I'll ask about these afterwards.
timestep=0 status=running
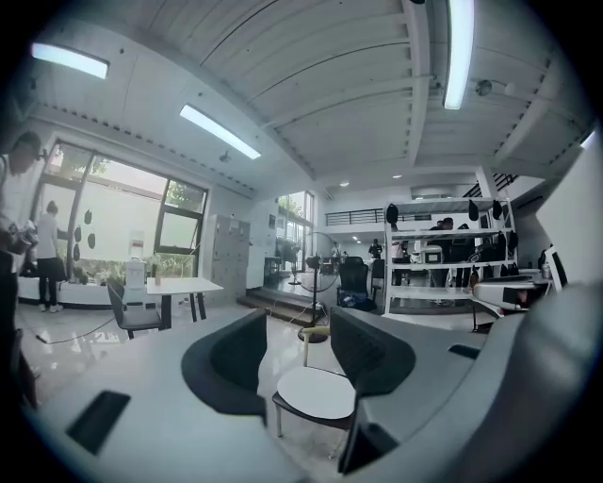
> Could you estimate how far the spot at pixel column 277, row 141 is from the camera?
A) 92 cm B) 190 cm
B) 190 cm
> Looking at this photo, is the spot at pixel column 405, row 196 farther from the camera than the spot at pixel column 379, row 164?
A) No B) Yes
B) Yes
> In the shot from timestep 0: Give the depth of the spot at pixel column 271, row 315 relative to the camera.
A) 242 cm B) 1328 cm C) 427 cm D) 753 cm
A) 242 cm
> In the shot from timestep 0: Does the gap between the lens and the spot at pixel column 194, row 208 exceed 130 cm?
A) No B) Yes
B) Yes
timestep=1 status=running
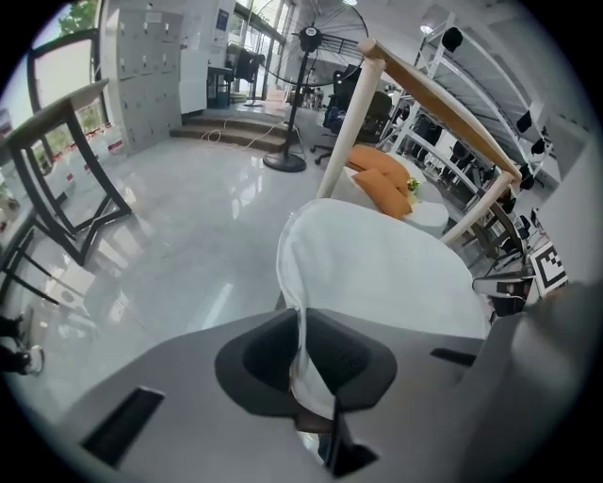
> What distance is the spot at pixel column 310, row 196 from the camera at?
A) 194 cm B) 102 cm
B) 102 cm
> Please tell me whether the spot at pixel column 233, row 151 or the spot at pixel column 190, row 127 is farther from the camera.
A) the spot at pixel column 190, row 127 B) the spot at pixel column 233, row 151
A) the spot at pixel column 190, row 127
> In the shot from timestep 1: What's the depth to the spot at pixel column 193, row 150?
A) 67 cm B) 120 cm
B) 120 cm
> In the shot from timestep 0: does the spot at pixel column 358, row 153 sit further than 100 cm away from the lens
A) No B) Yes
B) Yes
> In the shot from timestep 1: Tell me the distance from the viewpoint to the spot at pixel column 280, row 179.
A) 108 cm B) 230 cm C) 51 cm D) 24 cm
A) 108 cm
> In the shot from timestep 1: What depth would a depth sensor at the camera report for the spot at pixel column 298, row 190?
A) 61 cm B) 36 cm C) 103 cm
C) 103 cm
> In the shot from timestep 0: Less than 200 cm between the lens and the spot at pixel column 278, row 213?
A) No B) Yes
A) No
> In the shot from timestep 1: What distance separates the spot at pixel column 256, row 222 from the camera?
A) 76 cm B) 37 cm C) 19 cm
A) 76 cm
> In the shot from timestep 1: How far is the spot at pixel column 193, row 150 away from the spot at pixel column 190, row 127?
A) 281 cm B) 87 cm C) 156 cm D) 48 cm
B) 87 cm
